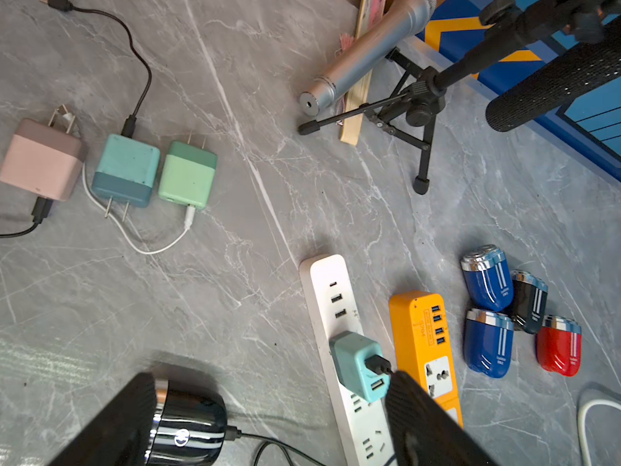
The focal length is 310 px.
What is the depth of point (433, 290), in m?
0.37
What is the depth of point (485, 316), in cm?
35.9
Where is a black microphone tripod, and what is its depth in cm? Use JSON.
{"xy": [533, 27], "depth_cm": 20.1}
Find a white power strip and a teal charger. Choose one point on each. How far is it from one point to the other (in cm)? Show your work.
White power strip: pixel (360, 418), depth ~ 28.7 cm
Teal charger: pixel (127, 167), depth ~ 23.8 cm
Difference in the image plane ~ 28.9 cm
Depth difference = 28.7 - 23.8 = 4.9 cm
Straight-line distance = sqrt(difference in the image plane**2 + depth difference**2) = sqrt(28.9**2 + 4.9**2) = 29.3 cm
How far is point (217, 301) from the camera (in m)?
0.28
